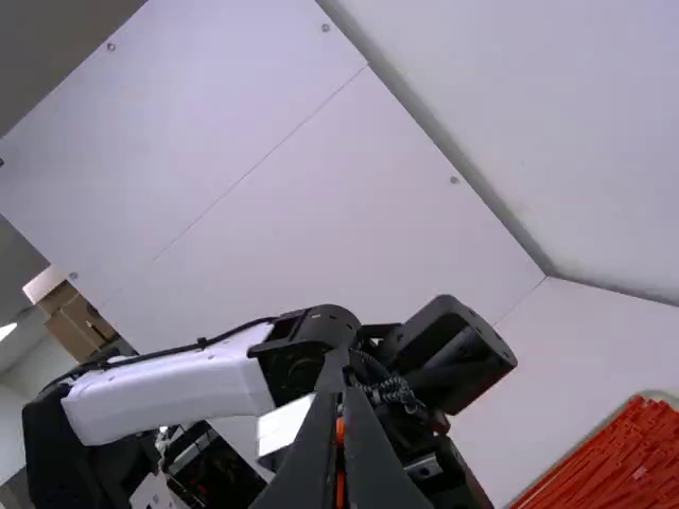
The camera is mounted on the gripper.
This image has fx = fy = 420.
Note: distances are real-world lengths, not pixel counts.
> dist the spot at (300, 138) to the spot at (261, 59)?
177 mm
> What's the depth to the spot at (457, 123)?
823 mm
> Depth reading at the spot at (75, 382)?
348 mm
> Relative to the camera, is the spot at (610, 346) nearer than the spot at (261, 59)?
Yes
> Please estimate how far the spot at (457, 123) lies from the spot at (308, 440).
845 mm
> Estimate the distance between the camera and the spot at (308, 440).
69 mm
